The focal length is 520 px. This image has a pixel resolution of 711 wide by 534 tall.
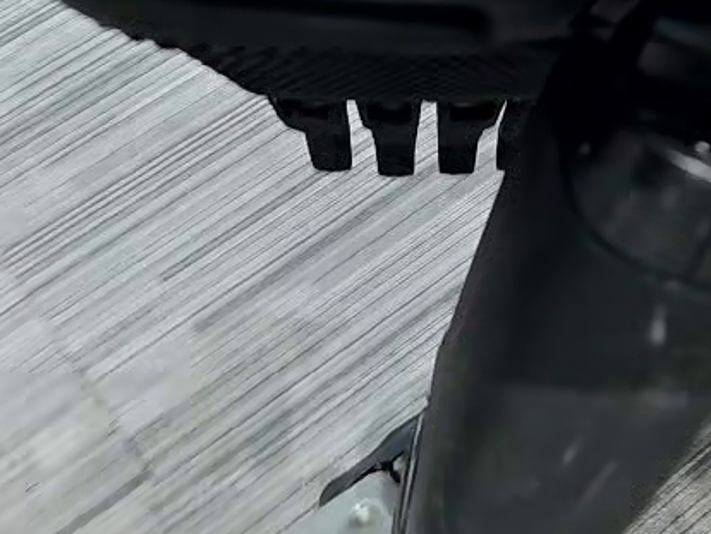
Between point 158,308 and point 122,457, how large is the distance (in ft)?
0.52

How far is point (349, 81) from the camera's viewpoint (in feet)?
0.25

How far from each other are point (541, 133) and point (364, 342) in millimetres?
551

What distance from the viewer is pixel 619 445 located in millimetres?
61

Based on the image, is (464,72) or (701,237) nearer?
(701,237)

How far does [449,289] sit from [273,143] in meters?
0.28

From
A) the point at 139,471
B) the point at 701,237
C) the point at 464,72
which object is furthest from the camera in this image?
the point at 139,471

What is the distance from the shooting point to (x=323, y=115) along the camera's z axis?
128 mm

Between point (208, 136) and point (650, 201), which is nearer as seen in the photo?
point (650, 201)

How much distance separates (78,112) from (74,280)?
0.678 ft

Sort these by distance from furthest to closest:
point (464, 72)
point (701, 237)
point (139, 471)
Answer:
point (139, 471)
point (464, 72)
point (701, 237)

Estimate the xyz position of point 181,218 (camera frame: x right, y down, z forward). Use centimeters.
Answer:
(-19.9, -5.5, 64.3)

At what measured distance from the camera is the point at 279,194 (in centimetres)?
63.8

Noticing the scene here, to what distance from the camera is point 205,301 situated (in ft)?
2.04

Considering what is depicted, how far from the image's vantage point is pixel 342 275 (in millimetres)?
613

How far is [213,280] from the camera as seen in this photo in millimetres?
625

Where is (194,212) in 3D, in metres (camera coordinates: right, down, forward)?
(-0.184, -0.064, 0.643)

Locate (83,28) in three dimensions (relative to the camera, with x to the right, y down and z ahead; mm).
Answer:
(-334, -298, 704)

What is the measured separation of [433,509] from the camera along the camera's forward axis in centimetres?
9.0

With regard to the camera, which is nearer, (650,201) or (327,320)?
(650,201)

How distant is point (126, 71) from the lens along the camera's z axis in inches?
27.04

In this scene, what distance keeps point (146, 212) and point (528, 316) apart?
25.43 inches

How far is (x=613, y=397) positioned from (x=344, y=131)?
10.6 cm
